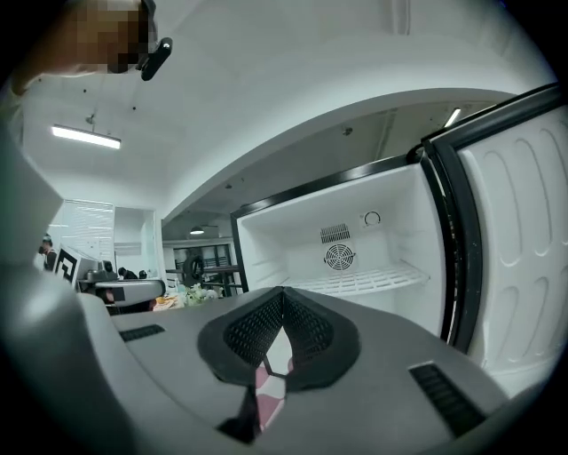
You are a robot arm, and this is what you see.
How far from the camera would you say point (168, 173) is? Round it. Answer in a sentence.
In this image, the depth of point (168, 173) is roughly 217 centimeters.
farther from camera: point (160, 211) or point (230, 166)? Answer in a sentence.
Between point (160, 211) and point (230, 166), the greater distance from the camera belongs to point (160, 211).
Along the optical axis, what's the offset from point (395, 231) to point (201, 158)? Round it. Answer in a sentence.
The distance from the camera to point (201, 158) exceeds that to point (395, 231) by 140 centimeters.
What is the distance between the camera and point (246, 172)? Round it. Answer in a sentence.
In camera coordinates, point (246, 172) has a depth of 308 centimeters.
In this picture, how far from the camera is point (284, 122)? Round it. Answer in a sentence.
The z-distance from the camera to point (284, 122) is 113 centimeters.
